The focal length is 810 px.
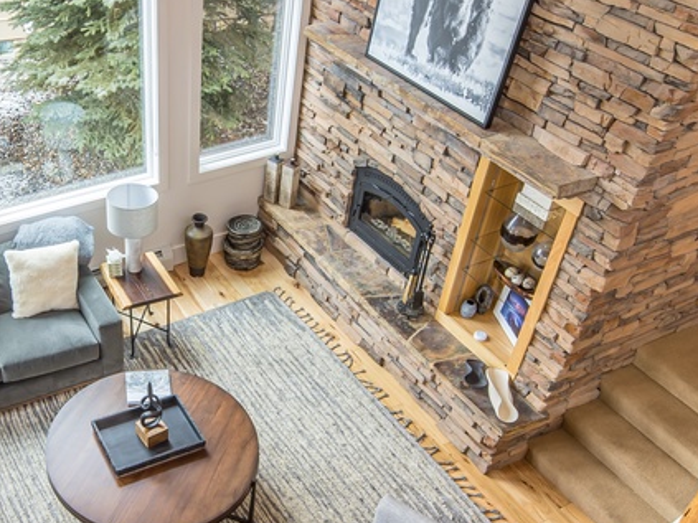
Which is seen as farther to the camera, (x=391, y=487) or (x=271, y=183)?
(x=271, y=183)

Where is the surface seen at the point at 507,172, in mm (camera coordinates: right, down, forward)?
(803, -459, 4691)

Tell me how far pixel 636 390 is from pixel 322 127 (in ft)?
8.58

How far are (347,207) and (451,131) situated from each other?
133cm

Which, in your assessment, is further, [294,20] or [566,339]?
[294,20]

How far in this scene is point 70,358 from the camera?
183 inches

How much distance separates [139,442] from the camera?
398 centimetres

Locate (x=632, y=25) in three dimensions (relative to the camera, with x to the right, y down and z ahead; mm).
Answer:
(1140, -971, 3853)

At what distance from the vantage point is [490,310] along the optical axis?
5.35m

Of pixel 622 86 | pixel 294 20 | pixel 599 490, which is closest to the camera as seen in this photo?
pixel 622 86

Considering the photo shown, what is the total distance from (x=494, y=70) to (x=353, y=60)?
1067mm

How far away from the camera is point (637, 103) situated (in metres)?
3.92

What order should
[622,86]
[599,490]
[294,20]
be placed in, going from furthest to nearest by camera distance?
[294,20] → [599,490] → [622,86]

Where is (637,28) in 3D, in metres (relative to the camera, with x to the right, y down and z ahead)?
(1.15, -0.95, 3.84)

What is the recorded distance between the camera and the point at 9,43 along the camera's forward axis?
4571 millimetres

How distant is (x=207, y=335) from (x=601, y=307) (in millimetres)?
2421

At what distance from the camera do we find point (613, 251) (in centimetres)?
420

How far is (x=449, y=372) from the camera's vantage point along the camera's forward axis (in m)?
4.99

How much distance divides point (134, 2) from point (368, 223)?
6.97 ft

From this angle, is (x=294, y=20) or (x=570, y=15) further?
(x=294, y=20)

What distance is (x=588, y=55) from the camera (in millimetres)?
4068

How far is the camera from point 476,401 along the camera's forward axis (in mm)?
4856

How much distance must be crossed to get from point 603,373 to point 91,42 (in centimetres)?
361
